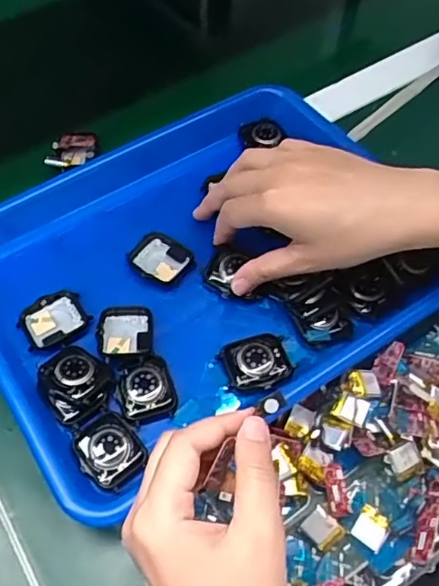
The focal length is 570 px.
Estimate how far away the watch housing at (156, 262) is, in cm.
42.3
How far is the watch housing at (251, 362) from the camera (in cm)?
38.0
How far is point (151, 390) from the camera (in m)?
0.37
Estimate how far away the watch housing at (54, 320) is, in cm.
40.5
